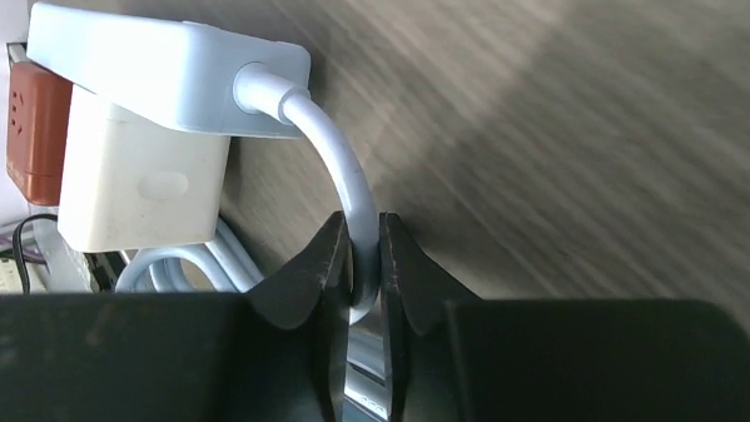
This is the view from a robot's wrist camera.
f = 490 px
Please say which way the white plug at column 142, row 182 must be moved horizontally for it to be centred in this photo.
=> Right.
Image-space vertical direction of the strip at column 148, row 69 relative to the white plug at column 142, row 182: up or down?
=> Up.
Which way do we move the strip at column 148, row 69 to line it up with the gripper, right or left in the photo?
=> Right.
